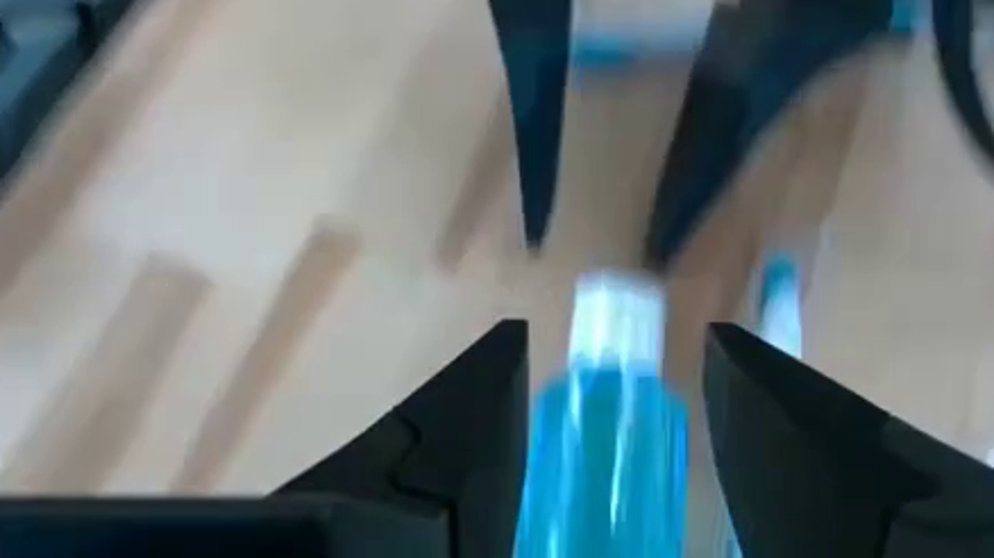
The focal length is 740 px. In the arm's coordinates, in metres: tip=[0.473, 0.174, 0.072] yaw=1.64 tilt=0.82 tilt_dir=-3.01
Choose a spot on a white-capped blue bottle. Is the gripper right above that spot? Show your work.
White-capped blue bottle: at (600, 525)
Going straight down, the gripper lands at: (612, 426)
Gap right in the image ≈ -0.003 m
Gap up in the image ≈ -0.021 m
Image right, in the arm's axes = (cos(yaw), sin(yaw)) = (cos(1.64), sin(1.64)) = (-0.069, 0.998)
Image up, in the arm's axes = (-sin(yaw), cos(yaw)) = (-0.998, -0.069)
Move = gap right × image right + gap up × image up = -0.003 × (-0.069, 0.998) + (-0.021) × (-0.998, -0.069) = (0.021, -0.002) m
Target = tip + move = (0.473, 0.174) + (0.021, -0.002) = (0.494, 0.172) m
Length of the move = √(0.021² + (-0.002)²) = 0.021 m
Lined up (within 0.02 m)? 0.021 ≥ 0.02, so no
